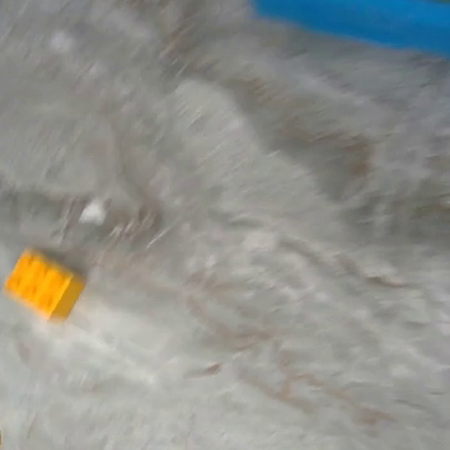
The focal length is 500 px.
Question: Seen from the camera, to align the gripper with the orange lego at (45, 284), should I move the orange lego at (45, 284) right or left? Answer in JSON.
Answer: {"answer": "right"}

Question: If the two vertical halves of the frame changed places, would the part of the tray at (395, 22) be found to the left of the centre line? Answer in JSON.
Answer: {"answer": "yes"}

